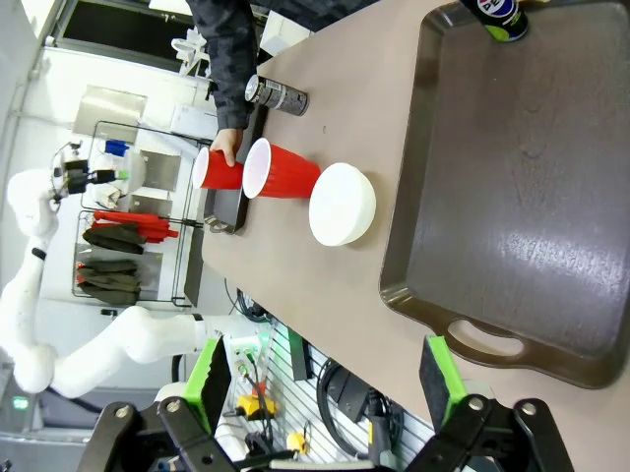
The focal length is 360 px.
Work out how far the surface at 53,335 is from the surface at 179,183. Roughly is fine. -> Looks like 2.39 m.
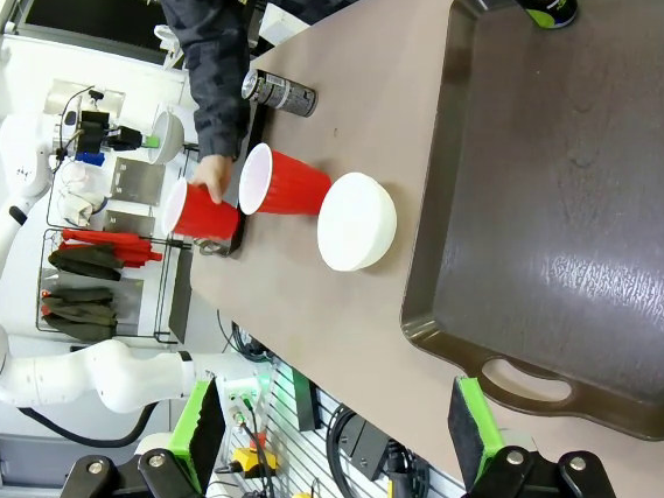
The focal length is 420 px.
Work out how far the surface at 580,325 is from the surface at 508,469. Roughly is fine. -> Looks like 0.25 m.
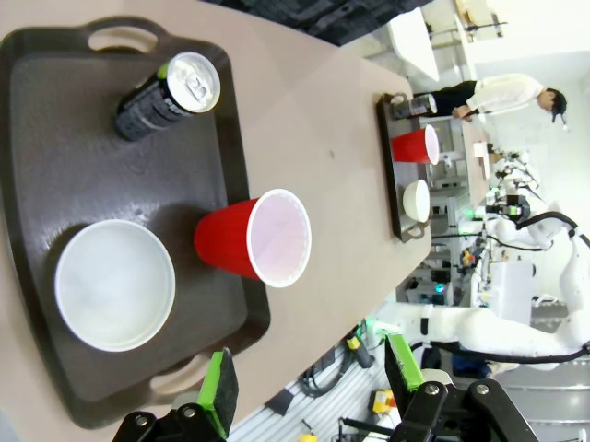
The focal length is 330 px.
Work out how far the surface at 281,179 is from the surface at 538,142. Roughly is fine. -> Looks like 5.21 m.
